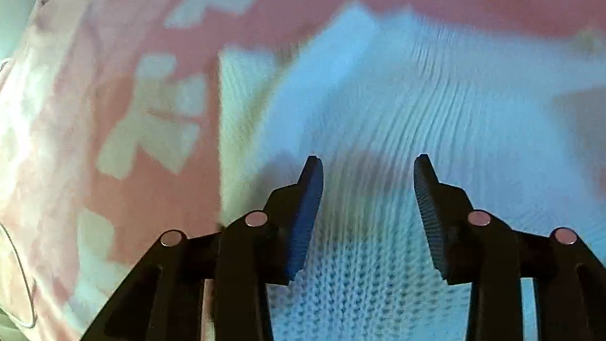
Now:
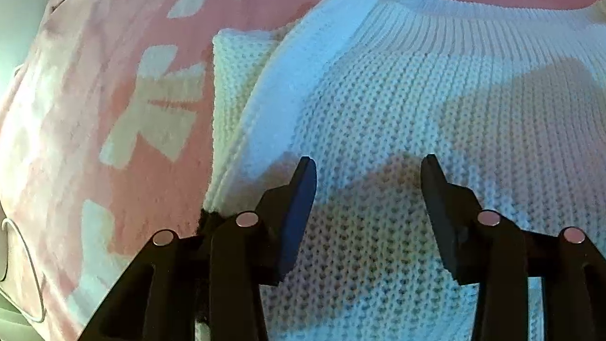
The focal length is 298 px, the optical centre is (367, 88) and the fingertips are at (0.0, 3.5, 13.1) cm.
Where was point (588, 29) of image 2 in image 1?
[571, 55]
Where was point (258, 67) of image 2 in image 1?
[265, 85]
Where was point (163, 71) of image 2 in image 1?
[162, 81]
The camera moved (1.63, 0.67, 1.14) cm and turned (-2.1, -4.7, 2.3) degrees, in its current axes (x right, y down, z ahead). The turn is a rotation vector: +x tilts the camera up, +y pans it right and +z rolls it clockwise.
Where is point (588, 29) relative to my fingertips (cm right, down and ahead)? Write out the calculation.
In image 1: (571, 55)
Lens distortion: too large to triangulate
Depth ≈ 17.2 cm
Right of the camera ≈ 16.4 cm
Down from the camera ≈ -4.4 cm
From the fingertips = (right, down, depth) - fingertips = (16.4, -4.4, 17.2) - (0.0, 3.5, 13.1) = (16.4, -7.9, 4.1) cm
Between the fingers? no
